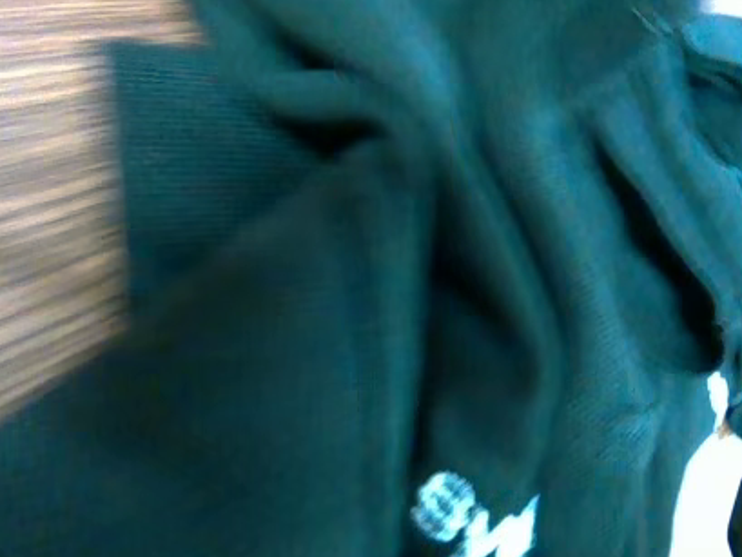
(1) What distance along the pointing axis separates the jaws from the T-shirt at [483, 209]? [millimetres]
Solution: about 70 millimetres
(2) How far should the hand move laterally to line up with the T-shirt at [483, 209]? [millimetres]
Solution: right 9 millimetres
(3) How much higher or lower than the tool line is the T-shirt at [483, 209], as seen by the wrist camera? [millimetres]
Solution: up 27 millimetres
